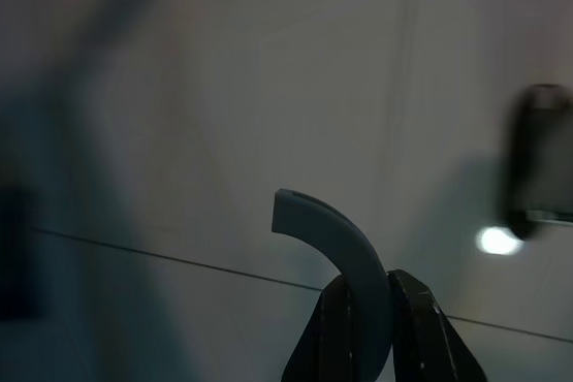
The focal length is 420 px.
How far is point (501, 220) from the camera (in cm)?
61.2
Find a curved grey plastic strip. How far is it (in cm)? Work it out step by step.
Location: (348, 256)
Endpoints: (297, 192), (386, 357)
Size in pixels = sqrt((386 - 297)**2 + (357 - 192)**2) = 187 px
Actual size ~ 4.3 cm
Depth = focal length * actual size / size in pixels = 420 * 4.3 / 187 = 9.7 cm
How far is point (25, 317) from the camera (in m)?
0.979
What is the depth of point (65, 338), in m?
0.960
